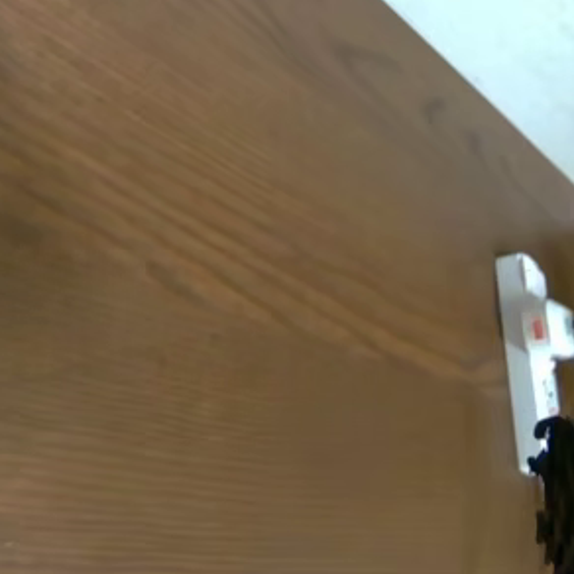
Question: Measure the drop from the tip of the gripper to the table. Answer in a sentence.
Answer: The tips are 18.9 centimetres up.

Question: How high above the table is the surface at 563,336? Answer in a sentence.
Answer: It's 5.7 centimetres up.

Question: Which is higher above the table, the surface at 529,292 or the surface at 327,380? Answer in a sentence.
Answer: It's the surface at 529,292.

